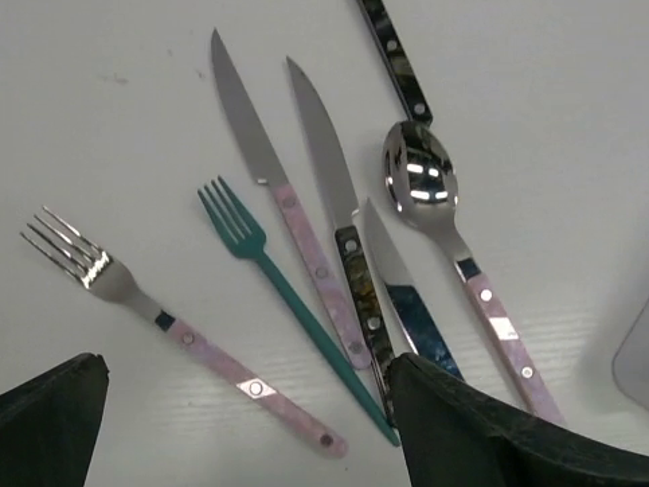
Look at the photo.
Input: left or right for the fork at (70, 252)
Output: left
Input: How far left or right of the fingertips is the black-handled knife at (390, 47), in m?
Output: right: 0.083 m
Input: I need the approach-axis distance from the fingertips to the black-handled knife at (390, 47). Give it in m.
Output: 0.243 m
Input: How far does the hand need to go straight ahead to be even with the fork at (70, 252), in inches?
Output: 5.3 in
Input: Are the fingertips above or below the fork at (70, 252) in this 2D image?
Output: below
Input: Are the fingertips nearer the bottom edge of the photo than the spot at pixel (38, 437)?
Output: no
